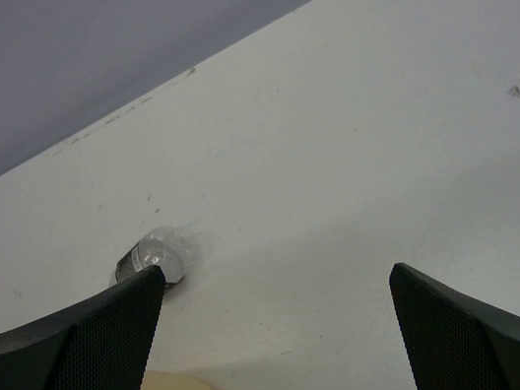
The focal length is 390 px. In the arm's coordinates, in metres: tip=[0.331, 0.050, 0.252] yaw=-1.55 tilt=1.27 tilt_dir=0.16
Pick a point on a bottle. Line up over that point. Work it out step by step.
Bottle: at (162, 247)
Spot straight below the gripper: (388, 323)
Offset right in the picture ≈ -0.218 m
Offset up in the picture ≈ 0.082 m
Picture right, in the arm's axes = (cos(yaw), sin(yaw)) = (cos(-1.55), sin(-1.55)) = (0.021, -1.000)
Picture up, in the arm's axes = (-sin(yaw), cos(yaw)) = (1.000, 0.021)
Move = offset right × picture right + offset up × picture up = -0.218 × (0.021, -1.000) + 0.082 × (1.000, 0.021) = (0.077, 0.220) m
Target = tip + move = (0.331, 0.050) + (0.077, 0.220) = (0.408, 0.270) m
Distance to move = √(0.077² + 0.220²) = 0.233 m
Already lined up (within 0.02 m)? 0.233 ≥ 0.02, so no
